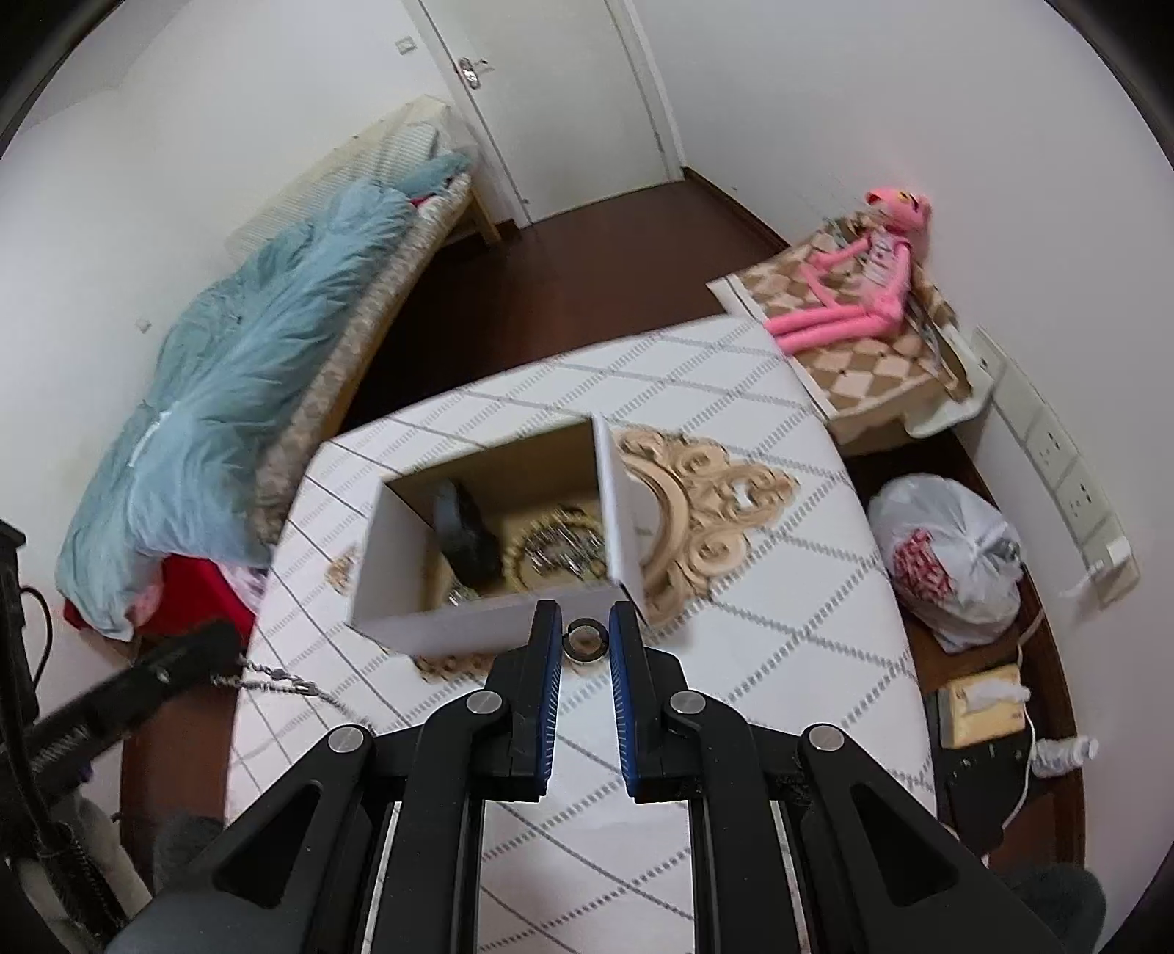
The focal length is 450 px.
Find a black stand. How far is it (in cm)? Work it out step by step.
Location: (461, 539)
Edge pixels: (437, 490), (496, 587)
Span in pixels = √((496 − 437)² + (587 − 490)²) = 114 px
Actual span ≈ 8.2 cm
Depth = focal length × actual span ÷ span in pixels = 450 × 8.2 ÷ 114 = 32.4 cm
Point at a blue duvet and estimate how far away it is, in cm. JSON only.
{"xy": [243, 366], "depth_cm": 57.6}
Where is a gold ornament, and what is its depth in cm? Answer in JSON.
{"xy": [704, 505], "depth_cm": 30.5}
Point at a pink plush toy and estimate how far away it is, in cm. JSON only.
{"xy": [898, 285], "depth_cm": 50.3}
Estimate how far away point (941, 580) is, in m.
0.433
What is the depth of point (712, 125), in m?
1.229
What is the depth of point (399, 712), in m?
0.284
